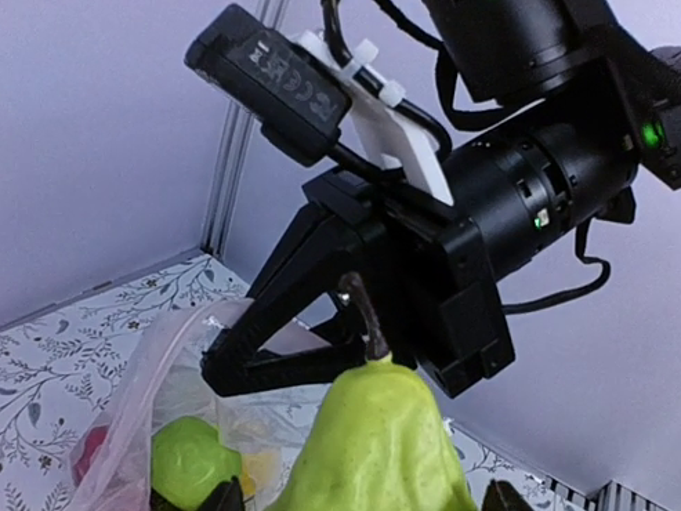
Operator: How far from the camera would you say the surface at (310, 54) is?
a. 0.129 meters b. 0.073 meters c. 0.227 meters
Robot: a
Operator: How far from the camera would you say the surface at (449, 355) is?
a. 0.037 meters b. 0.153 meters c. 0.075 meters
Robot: b
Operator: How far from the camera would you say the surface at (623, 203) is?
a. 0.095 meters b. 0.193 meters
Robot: b
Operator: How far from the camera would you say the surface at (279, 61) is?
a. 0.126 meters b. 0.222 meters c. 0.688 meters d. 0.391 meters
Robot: a
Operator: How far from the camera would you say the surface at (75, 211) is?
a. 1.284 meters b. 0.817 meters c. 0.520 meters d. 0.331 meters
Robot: c
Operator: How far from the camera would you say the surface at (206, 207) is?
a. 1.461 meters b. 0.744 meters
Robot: b
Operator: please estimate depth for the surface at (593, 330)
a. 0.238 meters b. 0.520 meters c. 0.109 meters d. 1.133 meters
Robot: b
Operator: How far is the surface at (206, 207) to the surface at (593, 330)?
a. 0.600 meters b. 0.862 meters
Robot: a
